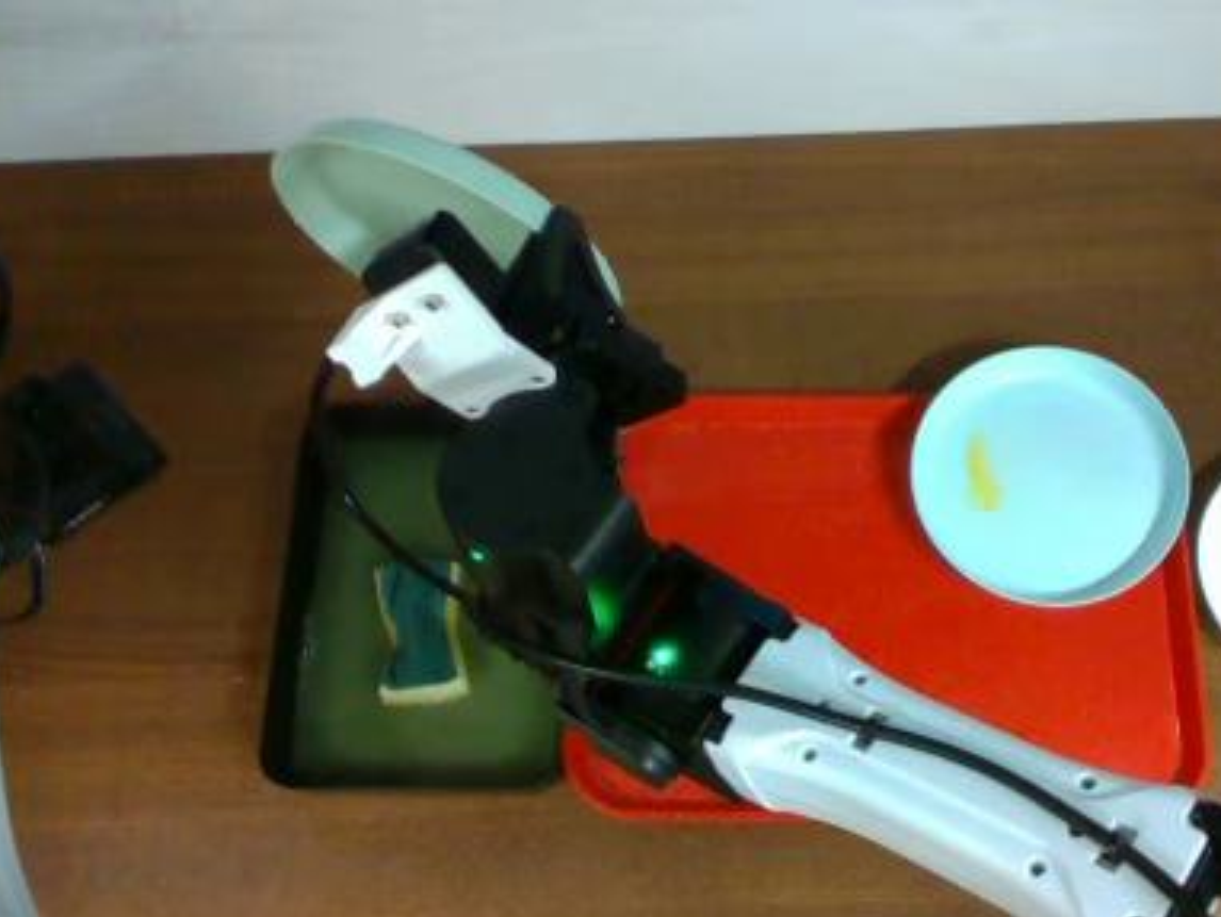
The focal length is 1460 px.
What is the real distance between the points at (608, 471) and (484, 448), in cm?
9.7
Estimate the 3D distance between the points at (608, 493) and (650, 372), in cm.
11.1
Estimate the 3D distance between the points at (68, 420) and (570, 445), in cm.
31.0
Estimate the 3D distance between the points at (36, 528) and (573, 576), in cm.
31.4
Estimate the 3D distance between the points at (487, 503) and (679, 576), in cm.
11.9
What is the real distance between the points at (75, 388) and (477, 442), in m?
0.309
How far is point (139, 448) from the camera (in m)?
0.714
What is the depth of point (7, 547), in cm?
66.8
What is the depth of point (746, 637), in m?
0.556
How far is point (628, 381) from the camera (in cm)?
61.2
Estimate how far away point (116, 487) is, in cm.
69.0
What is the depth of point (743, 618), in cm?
56.1
